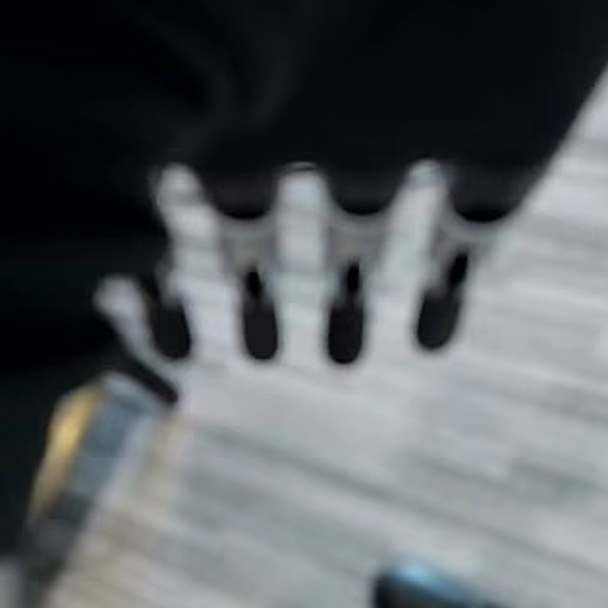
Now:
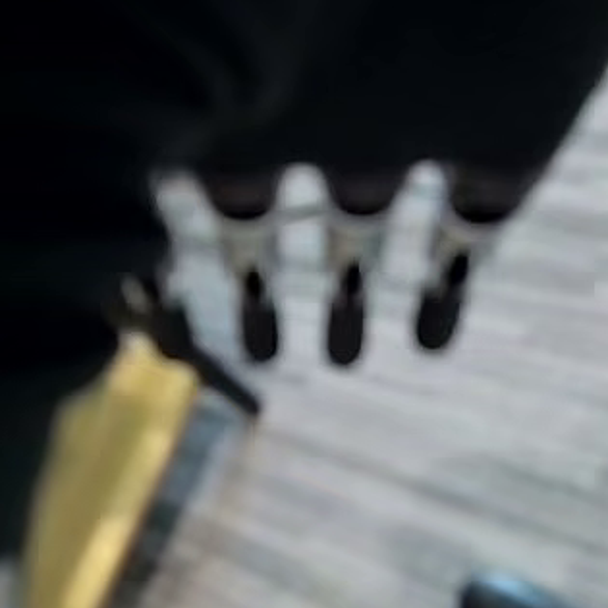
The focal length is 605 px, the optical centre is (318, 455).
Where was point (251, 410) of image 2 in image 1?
[169, 399]
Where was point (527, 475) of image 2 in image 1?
[441, 466]
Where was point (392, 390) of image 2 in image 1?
[311, 382]
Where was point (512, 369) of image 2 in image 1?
[428, 361]
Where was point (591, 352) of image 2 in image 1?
[503, 345]
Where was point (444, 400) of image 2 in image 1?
[362, 391]
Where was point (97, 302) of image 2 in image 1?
on the gripper
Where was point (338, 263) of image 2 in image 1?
on the gripper
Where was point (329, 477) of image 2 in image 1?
[246, 468]
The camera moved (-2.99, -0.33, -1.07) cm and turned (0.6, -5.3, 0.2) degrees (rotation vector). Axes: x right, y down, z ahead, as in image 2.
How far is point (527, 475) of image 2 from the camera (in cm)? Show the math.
In image 1: (441, 466)
Lens distortion: small
Without the rotation = (441, 466) rotated by (-0.6, 5.3, -0.2) degrees = (501, 472)
Disparity in x = 501 - 527 = -26 px
Pixels from centre = 501 - 318 = 183 px
Depth = (focal length * move right - pixels from centre * move ahead) / disparity = (605 * (-2.99) - 183 * (-1.07)) / (-26) = (-1808.95 - (-195.81)) / (-26) = -1613.14 / (-26) = 62.0 cm
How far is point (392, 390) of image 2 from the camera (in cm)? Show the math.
In image 1: (311, 382)
Lens distortion: small
Without the rotation = (311, 382) rotated by (-0.6, 5.3, -0.2) degrees = (367, 388)
Disparity in x = 367 - 392 = -25 px
Pixels from centre = 367 - 318 = 49 px
Depth = (focal length * move right - pixels from centre * move ahead) / disparity = (605 * (-2.99) - 49 * (-1.07)) / (-25) = (-1808.95 - (-52.43)) / (-25) = -1756.52 / (-25) = 70.3 cm
